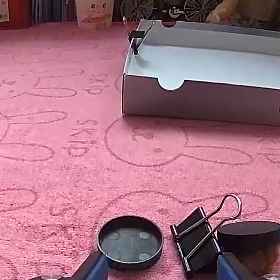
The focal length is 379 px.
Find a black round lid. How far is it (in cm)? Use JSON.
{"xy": [130, 243], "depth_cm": 19.1}
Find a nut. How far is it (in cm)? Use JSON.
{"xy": [251, 243], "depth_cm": 17.4}
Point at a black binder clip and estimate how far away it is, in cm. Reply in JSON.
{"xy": [200, 238], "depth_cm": 18.1}
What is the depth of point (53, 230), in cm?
19.7
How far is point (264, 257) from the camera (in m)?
0.175
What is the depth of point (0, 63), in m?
0.416
